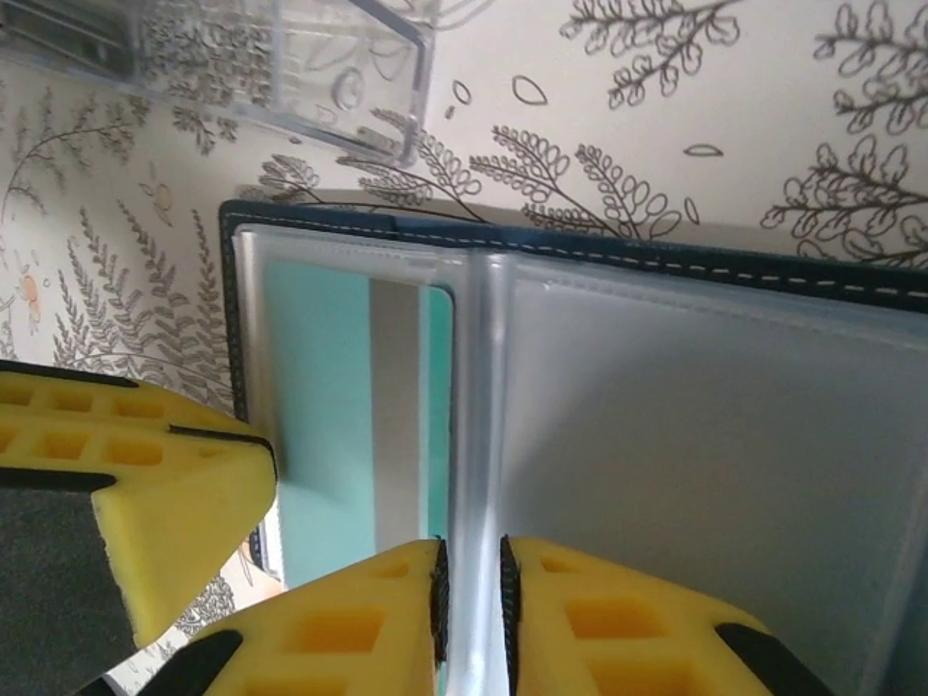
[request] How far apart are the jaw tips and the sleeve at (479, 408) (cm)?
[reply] 2.7 centimetres.
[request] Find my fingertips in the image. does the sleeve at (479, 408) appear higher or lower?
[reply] Higher.
